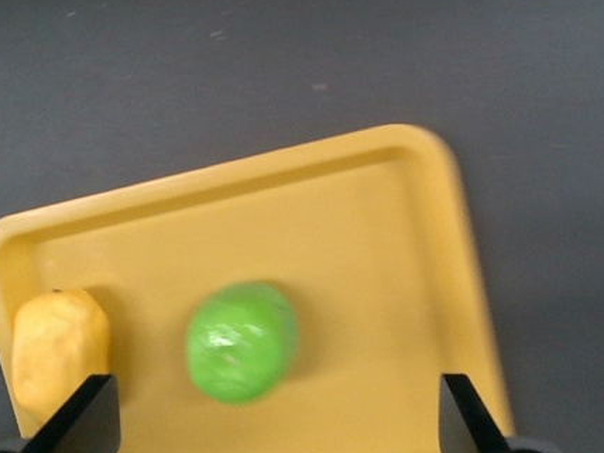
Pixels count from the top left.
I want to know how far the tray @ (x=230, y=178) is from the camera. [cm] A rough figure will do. ~36 cm
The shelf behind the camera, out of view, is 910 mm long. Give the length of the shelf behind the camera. 910 mm
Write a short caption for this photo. Toy produce and robot gripper
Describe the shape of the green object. It is roundish, like a slightly uneven ball.
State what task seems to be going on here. A gripper seems to be reaching to pick up or place toy fruit in a yellow tray.
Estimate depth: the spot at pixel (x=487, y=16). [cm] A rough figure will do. ~37 cm
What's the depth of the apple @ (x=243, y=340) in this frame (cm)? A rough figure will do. ~33 cm
